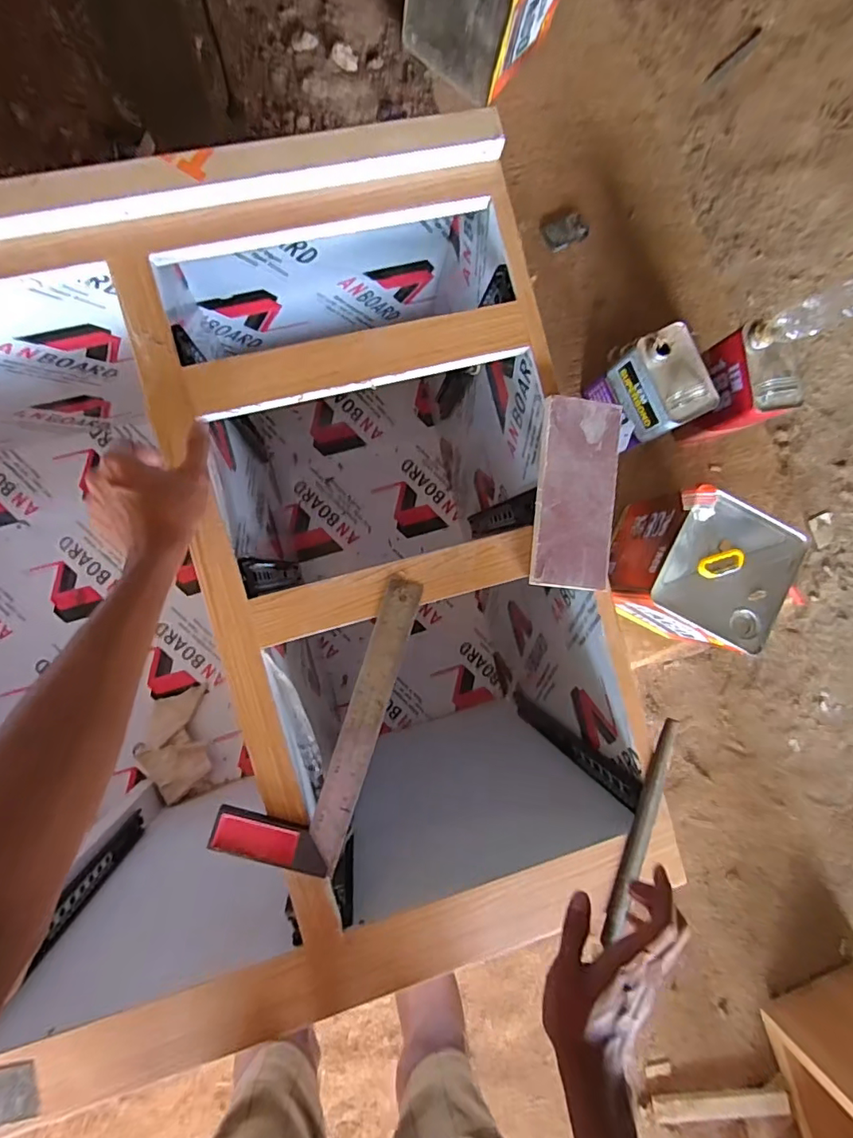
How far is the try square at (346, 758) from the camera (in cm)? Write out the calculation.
Endpoints: (396, 577), (296, 873)
Real size ≈ 31.1 cm
Apparent size = √((396 - 296)² + (873 - 577)²) = 312 px
Focal length ≈ 520 px
Depth = focal length · real size / apparent size = 520 · 31.1 / 312 = 51.8 cm
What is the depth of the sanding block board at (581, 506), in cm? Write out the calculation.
Endpoints: (583, 398), (567, 589)
Real size ≈ 19.8 cm
Apparent size = √((583 - 567)² + (589 - 398)²) = 192 px
Depth = focal length · real size / apparent size = 520 · 19.8 / 192 = 53.6 cm
